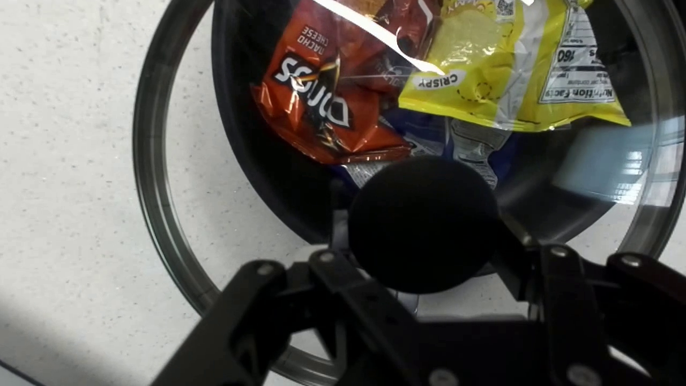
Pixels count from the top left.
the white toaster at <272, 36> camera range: not visible
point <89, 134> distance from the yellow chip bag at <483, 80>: 0.291 m
